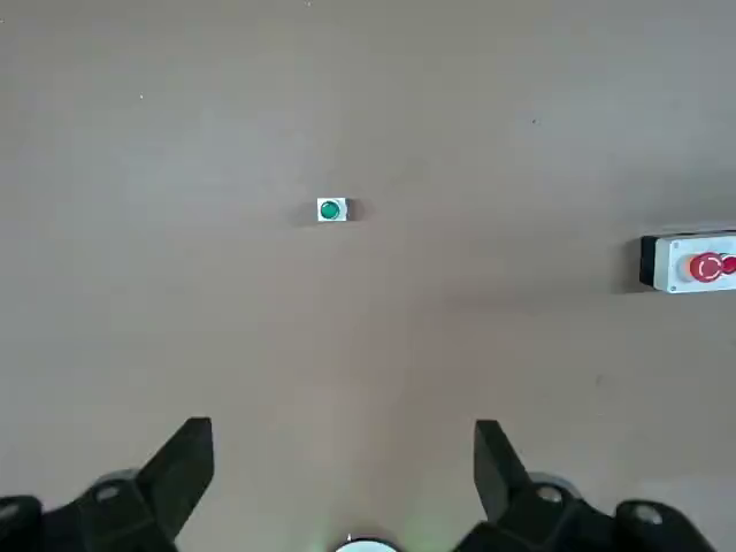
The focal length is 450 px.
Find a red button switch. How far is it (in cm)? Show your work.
Pixel: (706, 267)
Opposite edges: (702, 253), (711, 281)
Size in pixels = √((711 − 702)² + (281 − 253)²) = 29 px
Actual size ≈ 3.9 cm
Depth = focal length × actual size / size in pixels = 450 × 3.9 / 29 = 60.5 cm
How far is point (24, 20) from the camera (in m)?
0.58
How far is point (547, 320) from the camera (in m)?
0.66
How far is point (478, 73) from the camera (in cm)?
59.2
